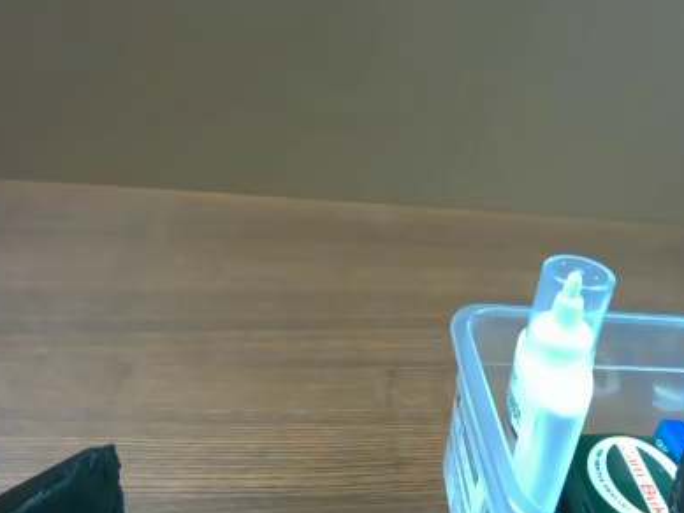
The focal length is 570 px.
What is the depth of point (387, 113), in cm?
57.8
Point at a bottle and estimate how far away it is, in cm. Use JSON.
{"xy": [553, 362], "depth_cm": 23.5}
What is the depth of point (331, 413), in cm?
34.4
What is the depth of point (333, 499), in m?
0.290
